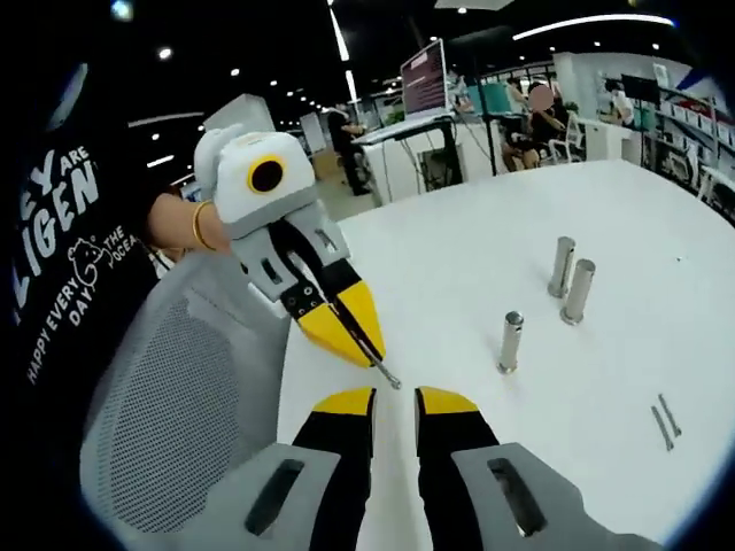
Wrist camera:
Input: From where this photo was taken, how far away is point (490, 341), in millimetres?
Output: about 207 millimetres
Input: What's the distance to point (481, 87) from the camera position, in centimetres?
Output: about 118 centimetres
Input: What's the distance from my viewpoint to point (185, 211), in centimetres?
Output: about 21 centimetres
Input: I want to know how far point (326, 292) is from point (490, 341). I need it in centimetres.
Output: about 15 centimetres
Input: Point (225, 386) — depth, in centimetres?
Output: about 23 centimetres
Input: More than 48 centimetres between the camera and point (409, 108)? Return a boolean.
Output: true
